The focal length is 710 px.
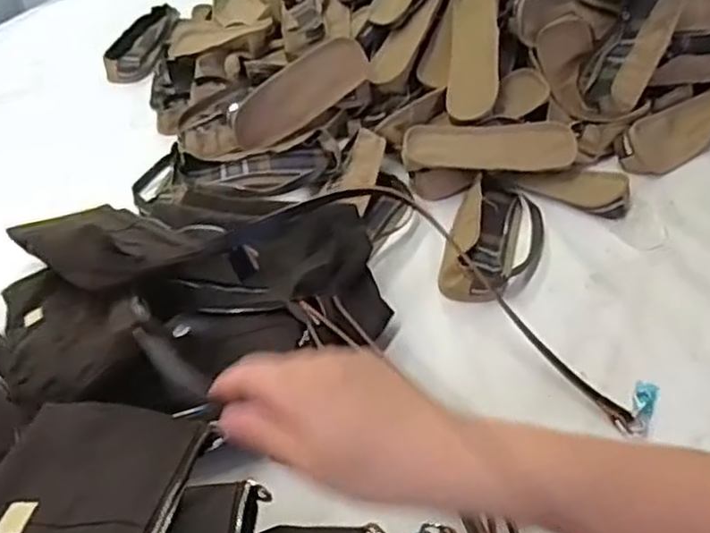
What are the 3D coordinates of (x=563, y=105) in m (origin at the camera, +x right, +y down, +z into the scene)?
(0.246, -0.186, 0.865)

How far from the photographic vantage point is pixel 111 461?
44.4 centimetres

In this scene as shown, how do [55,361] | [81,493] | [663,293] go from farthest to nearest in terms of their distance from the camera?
[663,293] > [55,361] > [81,493]

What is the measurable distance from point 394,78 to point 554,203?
0.260 metres

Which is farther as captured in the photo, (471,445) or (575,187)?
(575,187)

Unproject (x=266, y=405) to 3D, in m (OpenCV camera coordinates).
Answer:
(-0.043, 0.067, 0.332)

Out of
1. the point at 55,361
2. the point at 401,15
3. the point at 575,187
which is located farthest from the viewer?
the point at 401,15

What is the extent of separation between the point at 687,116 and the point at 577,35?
157mm

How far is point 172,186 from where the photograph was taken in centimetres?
80.9

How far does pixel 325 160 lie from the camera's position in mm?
820

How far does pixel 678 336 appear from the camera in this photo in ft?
2.047

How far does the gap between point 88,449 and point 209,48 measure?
672 mm

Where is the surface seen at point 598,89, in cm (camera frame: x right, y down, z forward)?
(27.9, -19.8, 84.2)

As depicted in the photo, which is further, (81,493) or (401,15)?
(401,15)

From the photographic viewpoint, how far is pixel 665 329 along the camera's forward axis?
0.633 metres

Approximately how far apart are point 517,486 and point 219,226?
386 mm

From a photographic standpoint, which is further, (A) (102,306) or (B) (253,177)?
(B) (253,177)

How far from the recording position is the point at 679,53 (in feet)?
2.872

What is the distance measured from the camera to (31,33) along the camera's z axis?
1.152 metres

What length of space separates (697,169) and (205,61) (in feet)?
2.066

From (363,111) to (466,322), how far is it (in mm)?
344

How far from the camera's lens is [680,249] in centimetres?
69.3

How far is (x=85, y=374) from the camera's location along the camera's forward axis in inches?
20.05
